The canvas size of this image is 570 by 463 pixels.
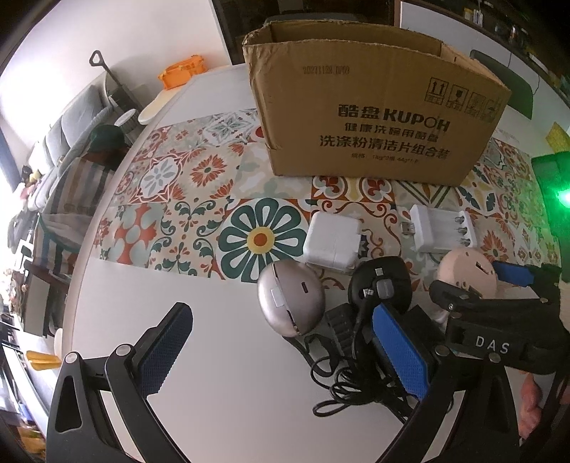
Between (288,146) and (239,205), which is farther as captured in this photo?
(239,205)

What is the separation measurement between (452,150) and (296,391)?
0.262 metres

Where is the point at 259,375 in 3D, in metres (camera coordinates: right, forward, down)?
(-0.019, 0.159, 0.113)

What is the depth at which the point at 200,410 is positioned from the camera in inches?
5.85

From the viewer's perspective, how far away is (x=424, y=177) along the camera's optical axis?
198mm

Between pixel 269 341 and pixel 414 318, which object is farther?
pixel 269 341

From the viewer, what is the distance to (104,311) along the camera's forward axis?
0.203 m

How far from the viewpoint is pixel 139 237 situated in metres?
0.240

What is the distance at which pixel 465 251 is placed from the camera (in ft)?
0.473

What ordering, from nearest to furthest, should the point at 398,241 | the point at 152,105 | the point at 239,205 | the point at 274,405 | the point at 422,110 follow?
1. the point at 422,110
2. the point at 274,405
3. the point at 398,241
4. the point at 239,205
5. the point at 152,105

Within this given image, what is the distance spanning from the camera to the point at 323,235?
173mm

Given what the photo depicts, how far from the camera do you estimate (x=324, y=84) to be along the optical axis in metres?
0.127

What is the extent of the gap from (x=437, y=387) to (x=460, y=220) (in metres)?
0.206

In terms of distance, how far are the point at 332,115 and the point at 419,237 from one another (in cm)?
13.3

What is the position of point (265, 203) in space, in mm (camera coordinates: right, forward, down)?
(-18, 229, -40)

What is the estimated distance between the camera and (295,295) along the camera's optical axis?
0.512 feet

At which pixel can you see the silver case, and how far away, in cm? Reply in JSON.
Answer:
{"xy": [290, 303], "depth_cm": 15.4}

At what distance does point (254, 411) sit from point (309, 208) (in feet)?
0.658
